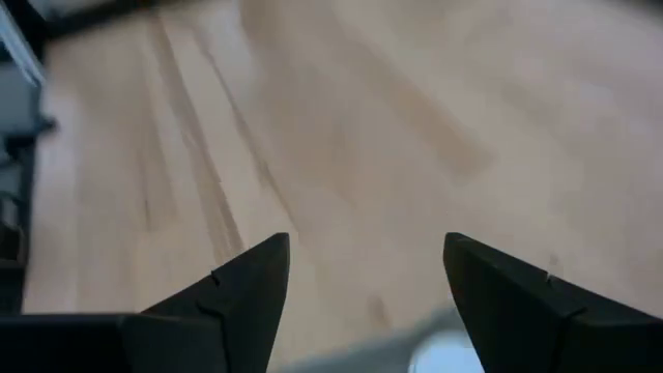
Operator: what is distance of the spot at pixel (422, 106) to the camera
Robot: about 351 millimetres
Operator: how far apart the spot at pixel (362, 21) and the spot at pixel (62, 47)
Robot: about 471 millimetres
Operator: What's the spatial distance between the spot at pixel (563, 285) and the spot at pixel (637, 91)?
Robot: about 375 millimetres
Operator: At what distance from the camera does the spot at pixel (182, 58) appear?
Robot: about 463 millimetres
Operator: Tell me the distance from the viewpoint to the spot at pixel (362, 21).
Robot: about 463 millimetres
Operator: From this vantage point, how far off is the spot at pixel (62, 47)?
Robot: about 525 millimetres
Operator: Depth to the spot at pixel (637, 91), please.
Robot: about 325 millimetres
